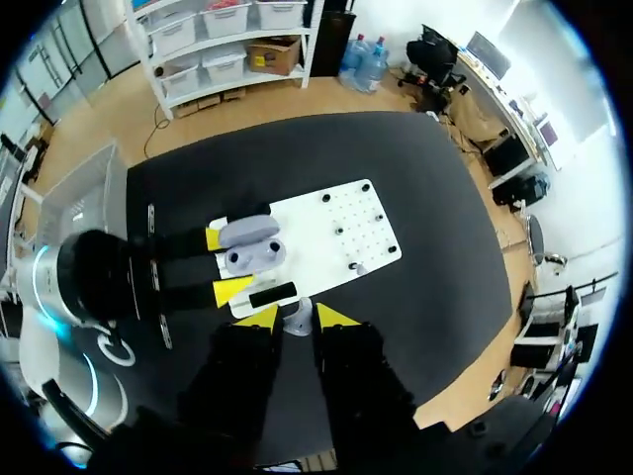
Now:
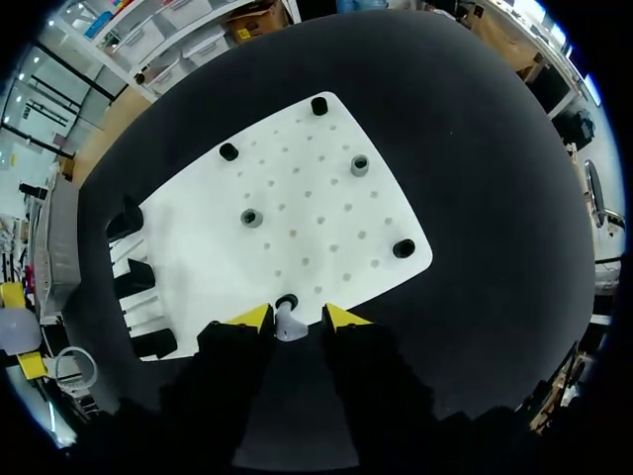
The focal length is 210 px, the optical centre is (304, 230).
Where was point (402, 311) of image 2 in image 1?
[390, 274]
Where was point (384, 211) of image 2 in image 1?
[385, 235]
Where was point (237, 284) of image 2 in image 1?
[329, 258]
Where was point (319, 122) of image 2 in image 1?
[364, 194]
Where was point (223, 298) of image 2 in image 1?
[321, 265]
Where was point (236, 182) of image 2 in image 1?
[329, 213]
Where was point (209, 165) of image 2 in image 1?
[312, 200]
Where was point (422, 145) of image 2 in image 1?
[400, 211]
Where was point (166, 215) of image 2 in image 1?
[282, 220]
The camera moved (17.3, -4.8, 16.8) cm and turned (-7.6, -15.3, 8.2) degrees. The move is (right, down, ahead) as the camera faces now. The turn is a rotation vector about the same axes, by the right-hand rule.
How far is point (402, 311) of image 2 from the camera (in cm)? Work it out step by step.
In image 1: (390, 274)
Lens distortion: too large to triangulate
Depth by eye ≈ 12.1 cm
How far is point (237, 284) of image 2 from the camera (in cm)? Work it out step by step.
In image 1: (329, 258)
Lens distortion: small
Corrected for the turn = (329, 258) rotated by (7.6, 15.3, -8.2) degrees = (391, 223)
Disparity in x = 391 − 237 = 154 px
Pixels from centre = 391 − 304 = 87 px
Depth = (focal length × move right − pixels from centre × move ahead) / disparity = (210 × 17.3 − 87 × 16.8) / 154 = (3633 − 1461.6) / 154 = 2171.4 / 154 = 14.1 cm
